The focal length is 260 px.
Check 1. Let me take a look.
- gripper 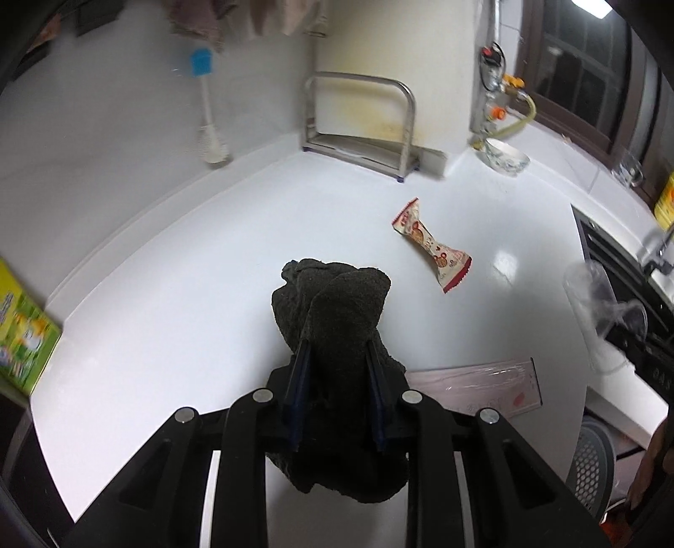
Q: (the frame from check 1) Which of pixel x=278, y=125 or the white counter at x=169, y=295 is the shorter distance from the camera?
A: the white counter at x=169, y=295
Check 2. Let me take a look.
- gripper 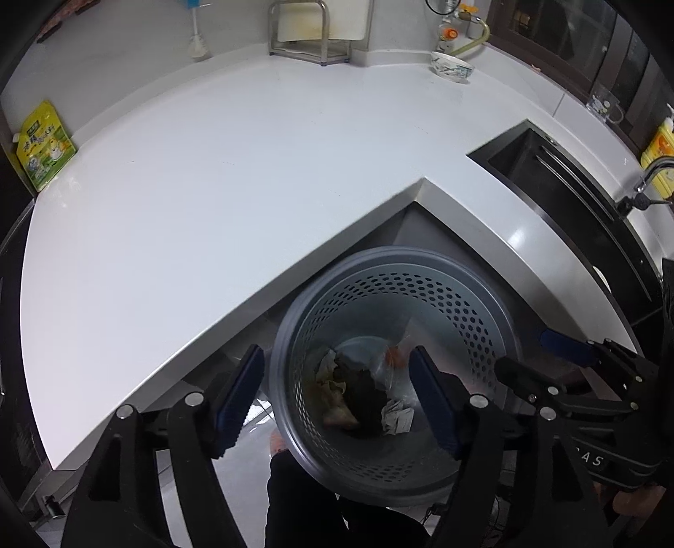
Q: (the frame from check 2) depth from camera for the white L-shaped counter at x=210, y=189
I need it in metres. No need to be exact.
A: 0.21 m
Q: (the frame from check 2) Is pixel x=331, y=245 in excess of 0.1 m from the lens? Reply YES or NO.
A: YES
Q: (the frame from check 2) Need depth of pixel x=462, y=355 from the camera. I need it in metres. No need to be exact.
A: 0.34 m
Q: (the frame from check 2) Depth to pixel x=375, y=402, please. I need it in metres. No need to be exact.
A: 0.39 m
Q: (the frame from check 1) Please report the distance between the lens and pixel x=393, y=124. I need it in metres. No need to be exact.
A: 0.34 m
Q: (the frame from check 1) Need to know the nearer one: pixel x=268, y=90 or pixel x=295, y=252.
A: pixel x=295, y=252
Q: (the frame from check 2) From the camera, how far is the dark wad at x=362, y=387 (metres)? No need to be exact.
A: 0.40 m
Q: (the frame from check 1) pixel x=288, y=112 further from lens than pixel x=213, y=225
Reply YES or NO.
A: YES
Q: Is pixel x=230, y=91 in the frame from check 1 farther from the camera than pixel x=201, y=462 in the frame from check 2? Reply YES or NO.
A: YES
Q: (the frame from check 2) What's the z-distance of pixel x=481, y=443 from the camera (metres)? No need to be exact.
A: 0.05 m
